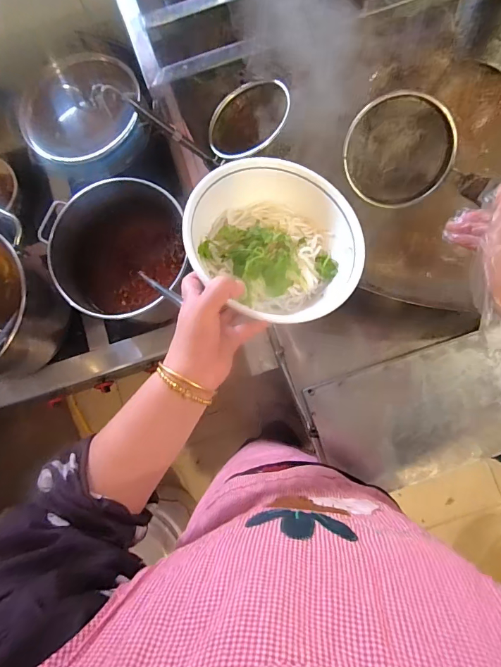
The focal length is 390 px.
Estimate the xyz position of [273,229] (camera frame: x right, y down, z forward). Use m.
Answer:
(0.027, -0.119, 0.443)

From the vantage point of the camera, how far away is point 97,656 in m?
0.22

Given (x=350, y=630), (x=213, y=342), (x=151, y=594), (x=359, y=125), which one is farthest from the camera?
(x=359, y=125)

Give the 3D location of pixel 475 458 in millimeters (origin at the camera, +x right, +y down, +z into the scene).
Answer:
(327, 180, 570)

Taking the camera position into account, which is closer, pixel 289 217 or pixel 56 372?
pixel 289 217

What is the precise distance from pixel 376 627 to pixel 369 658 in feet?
0.06

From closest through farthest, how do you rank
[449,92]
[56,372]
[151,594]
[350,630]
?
[350,630]
[151,594]
[449,92]
[56,372]

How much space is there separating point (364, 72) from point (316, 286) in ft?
1.44

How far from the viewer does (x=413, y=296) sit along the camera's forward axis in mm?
542

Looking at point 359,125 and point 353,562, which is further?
point 359,125

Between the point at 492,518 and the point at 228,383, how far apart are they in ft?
3.21

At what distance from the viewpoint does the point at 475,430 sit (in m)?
0.57

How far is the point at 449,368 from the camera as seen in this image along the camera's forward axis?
589 mm

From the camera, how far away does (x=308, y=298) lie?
1.485ft

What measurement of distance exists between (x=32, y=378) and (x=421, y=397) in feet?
3.09

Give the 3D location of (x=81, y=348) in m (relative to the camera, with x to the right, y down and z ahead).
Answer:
(-0.439, 0.038, 1.044)

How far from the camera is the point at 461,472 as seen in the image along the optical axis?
4.379ft

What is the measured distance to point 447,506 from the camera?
52.95 inches

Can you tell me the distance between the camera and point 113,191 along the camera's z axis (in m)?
0.88

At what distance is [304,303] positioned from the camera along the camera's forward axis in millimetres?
452

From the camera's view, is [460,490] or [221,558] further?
[460,490]

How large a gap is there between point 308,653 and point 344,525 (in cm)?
11.2

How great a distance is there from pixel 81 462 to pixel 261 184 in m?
0.43
